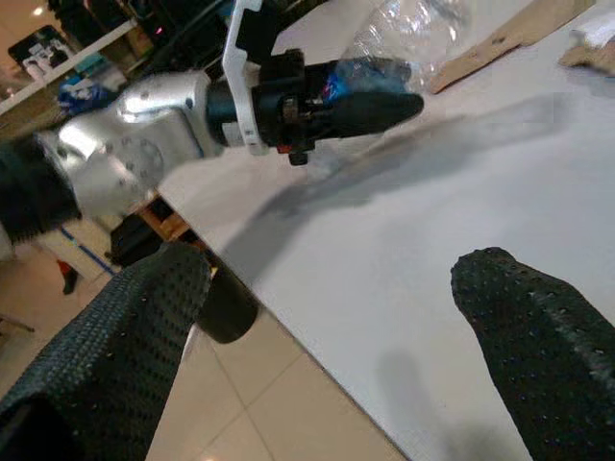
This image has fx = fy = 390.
**which one closer to camera, point (346, 122) or point (455, 410)?
[A] point (346, 122)
[B] point (455, 410)**
B

**What depth does the camera see point (405, 118) at?
[A] 13.8 centimetres
[B] 7.6 centimetres
[C] 25.0 centimetres
[D] 4.2 centimetres**
C

**Depth estimate for point (358, 103), please.
[A] 5.8 centimetres
[B] 11.9 centimetres
[C] 24.7 centimetres**
C

**How far apart are point (405, 118) and point (566, 42) in real space, point to point?
[A] 7.6 centimetres
[B] 2.0 centimetres
[C] 14.8 centimetres
[D] 3.9 centimetres**
C

**What is the depth value of point (509, 92)?
[A] 27.5 centimetres
[B] 43.4 centimetres**
A

**Less than 11 centimetres between the lens and point (566, 42)?
[A] Yes
[B] No**
B

